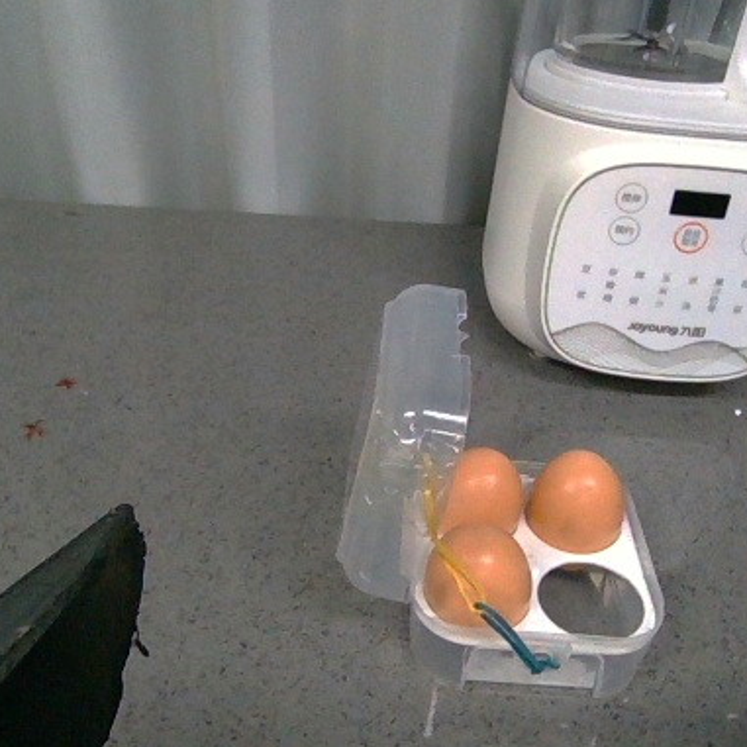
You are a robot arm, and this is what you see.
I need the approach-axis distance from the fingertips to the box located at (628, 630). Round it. ~5 inches
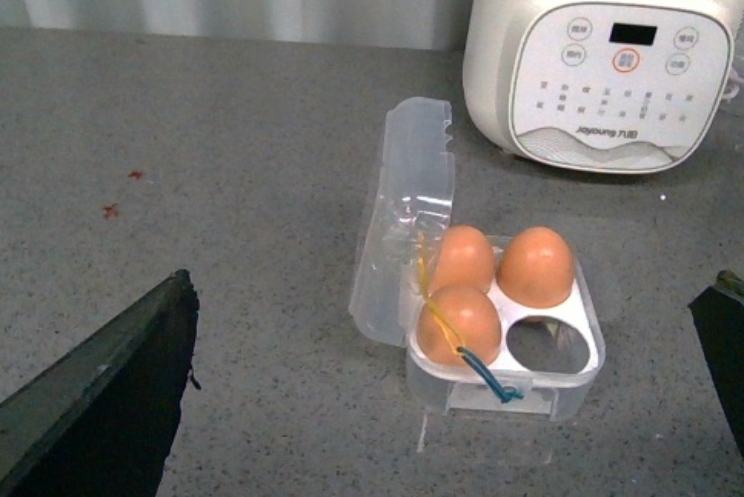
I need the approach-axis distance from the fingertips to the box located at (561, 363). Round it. ~5 inches
